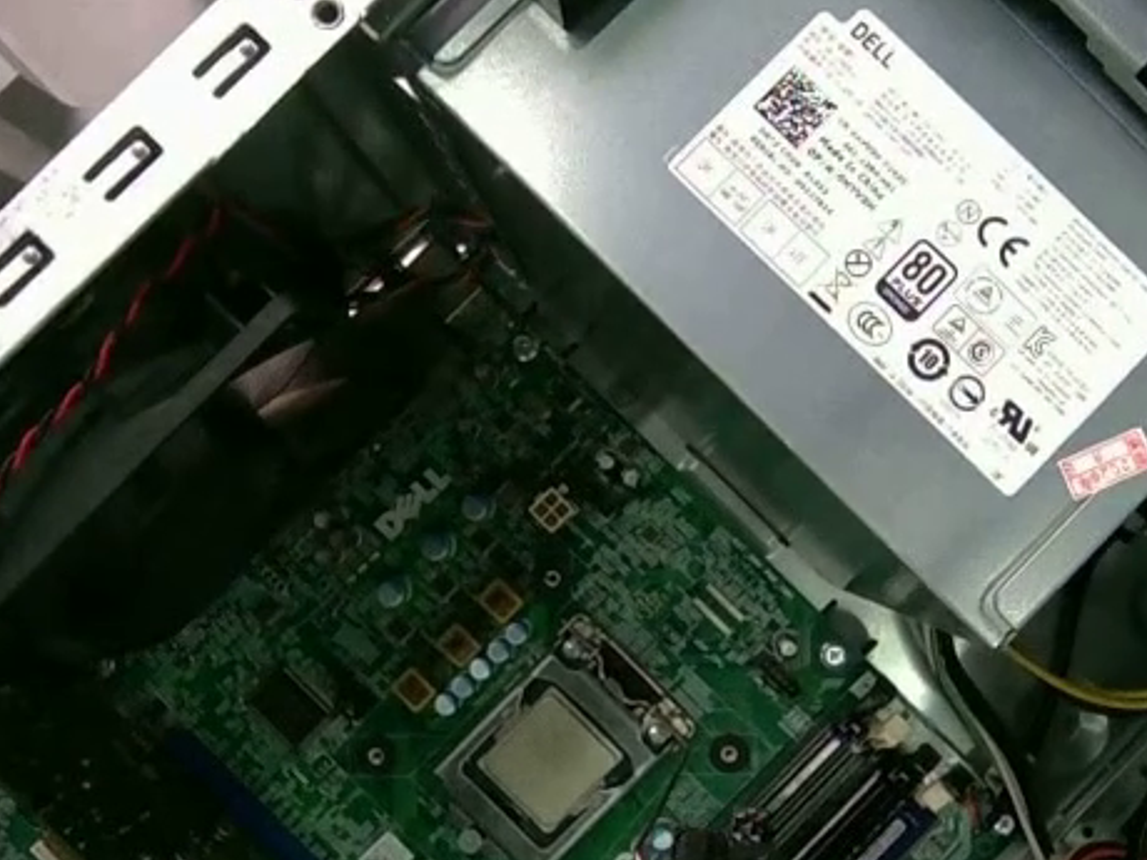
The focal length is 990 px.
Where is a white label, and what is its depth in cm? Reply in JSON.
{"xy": [876, 193], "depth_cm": 16.1}
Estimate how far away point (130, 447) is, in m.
0.156
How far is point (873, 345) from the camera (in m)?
0.160
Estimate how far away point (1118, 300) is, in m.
0.161
